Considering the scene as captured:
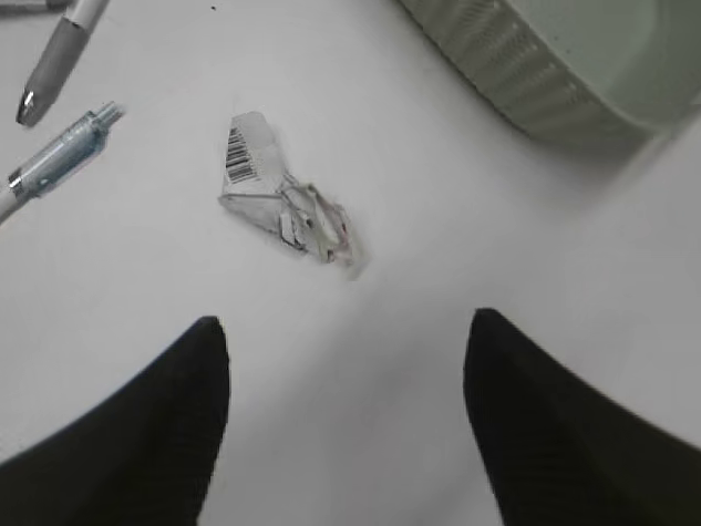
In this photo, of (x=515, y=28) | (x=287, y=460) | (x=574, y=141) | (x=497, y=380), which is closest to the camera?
(x=497, y=380)

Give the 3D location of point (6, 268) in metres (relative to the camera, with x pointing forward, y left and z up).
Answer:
(0.257, 0.160, -0.002)

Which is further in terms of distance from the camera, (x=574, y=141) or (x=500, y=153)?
(x=500, y=153)

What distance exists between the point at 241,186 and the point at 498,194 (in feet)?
0.44

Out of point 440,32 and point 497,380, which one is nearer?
point 497,380

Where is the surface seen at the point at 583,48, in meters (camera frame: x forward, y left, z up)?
(0.292, -0.126, 0.117)

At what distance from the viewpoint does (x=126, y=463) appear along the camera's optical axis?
7.0 centimetres

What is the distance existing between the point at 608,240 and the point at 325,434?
18.3cm

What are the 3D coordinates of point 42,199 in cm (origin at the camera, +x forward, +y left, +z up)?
(25.9, 14.5, 3.0)

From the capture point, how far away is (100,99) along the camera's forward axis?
26.3 centimetres

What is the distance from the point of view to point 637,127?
0.672 ft

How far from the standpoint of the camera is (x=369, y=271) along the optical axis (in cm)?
27.9

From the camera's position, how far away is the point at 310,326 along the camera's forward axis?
27.5 cm

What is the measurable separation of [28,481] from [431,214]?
0.781 feet

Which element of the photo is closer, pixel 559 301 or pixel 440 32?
pixel 440 32

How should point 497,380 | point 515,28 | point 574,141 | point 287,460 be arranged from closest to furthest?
1. point 497,380
2. point 515,28
3. point 574,141
4. point 287,460

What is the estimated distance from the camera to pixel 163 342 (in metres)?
0.27

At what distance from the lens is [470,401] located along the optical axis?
119mm

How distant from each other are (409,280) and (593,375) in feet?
0.37

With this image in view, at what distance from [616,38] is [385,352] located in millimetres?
213

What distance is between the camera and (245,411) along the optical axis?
271 millimetres

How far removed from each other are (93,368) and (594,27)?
1.024 feet

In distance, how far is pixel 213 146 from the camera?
0.27 metres
